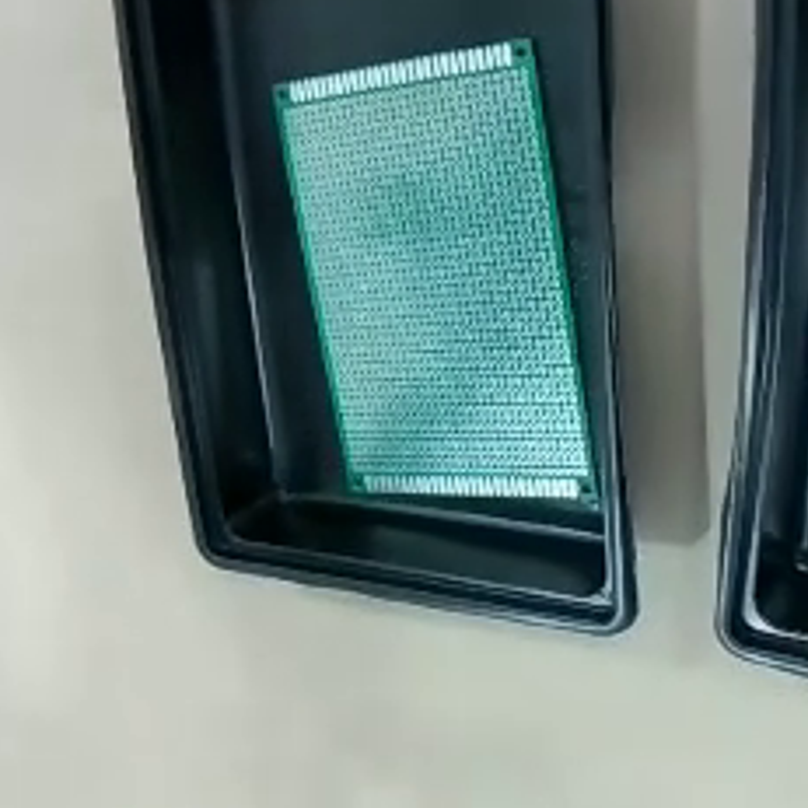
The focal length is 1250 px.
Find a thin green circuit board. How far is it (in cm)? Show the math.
Location: (417, 159)
Endpoints: (401, 63), (473, 494)
Size in pixels = √((473 − 401)² + (494 − 63)²) = 437 px
Actual size ≈ 12.0 cm
Distance from the camera = focal length × actual size / size in pixels = 1250 × 12.0 / 437 = 34.3 cm
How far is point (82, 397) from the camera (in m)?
0.412
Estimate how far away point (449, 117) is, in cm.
30.9
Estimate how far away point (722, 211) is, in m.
0.290
